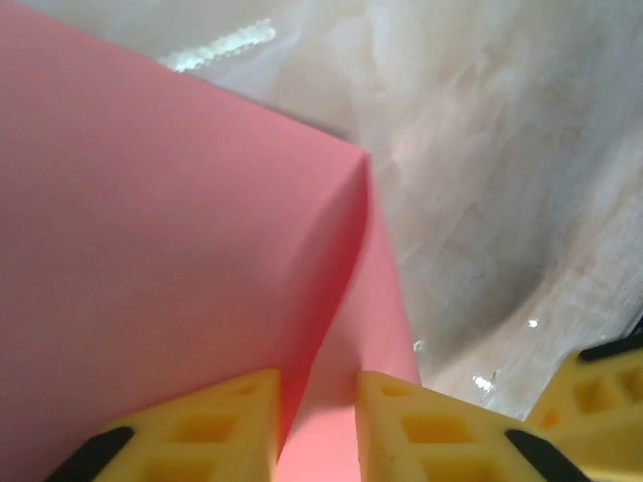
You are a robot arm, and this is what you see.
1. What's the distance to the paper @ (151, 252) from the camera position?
2.5 inches
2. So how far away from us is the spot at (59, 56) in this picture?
2.0 inches
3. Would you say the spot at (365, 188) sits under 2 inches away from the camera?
no
